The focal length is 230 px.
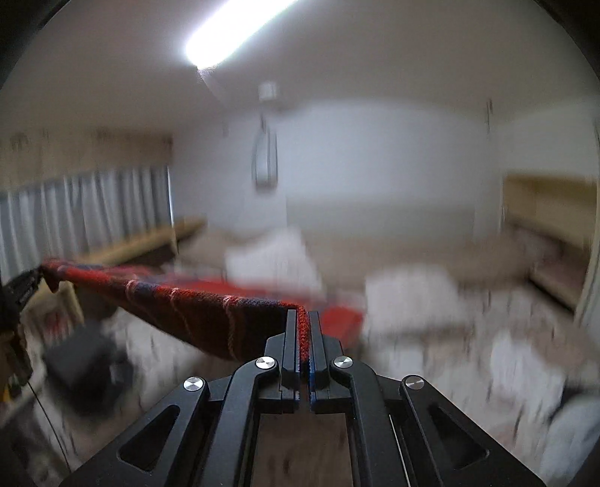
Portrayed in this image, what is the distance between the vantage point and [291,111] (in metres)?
1.148

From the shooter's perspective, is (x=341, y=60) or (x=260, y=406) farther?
(x=341, y=60)

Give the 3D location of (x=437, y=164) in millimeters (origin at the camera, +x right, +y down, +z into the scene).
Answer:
(777, -532, 1087)

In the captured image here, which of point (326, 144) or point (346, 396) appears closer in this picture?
point (346, 396)

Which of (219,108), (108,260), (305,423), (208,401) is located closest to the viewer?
(208,401)

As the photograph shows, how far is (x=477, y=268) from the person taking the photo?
899mm

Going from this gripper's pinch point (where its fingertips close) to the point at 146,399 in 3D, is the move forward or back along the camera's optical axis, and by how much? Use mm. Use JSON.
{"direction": "forward", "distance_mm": 302}

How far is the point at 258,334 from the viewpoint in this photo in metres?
0.135

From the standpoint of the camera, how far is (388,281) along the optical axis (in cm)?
82.9

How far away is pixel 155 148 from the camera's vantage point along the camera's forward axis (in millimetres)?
1194

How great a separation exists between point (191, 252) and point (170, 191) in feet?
2.156

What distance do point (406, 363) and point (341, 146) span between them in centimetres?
110.6

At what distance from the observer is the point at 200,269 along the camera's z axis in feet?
3.624

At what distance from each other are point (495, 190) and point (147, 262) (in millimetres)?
2046

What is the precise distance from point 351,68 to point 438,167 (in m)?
0.756

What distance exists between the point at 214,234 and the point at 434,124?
1.420 m

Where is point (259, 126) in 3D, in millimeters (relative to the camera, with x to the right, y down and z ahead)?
(-254, -782, 1207)

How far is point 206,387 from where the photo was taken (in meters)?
0.065

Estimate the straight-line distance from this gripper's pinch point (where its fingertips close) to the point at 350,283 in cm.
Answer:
93.5

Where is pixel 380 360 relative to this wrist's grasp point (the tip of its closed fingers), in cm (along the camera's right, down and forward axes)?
(22.8, 26.7, 46.6)

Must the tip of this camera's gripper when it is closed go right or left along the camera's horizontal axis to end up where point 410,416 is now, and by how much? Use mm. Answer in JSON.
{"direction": "right", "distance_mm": 33}

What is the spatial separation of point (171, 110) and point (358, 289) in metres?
1.342

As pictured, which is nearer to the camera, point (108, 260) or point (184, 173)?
point (108, 260)

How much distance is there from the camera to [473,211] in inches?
43.85

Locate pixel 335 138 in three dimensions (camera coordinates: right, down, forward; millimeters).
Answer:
(188, -659, 1162)

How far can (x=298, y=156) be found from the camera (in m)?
1.236

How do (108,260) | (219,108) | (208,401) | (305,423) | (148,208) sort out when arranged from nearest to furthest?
(208,401), (305,423), (108,260), (219,108), (148,208)
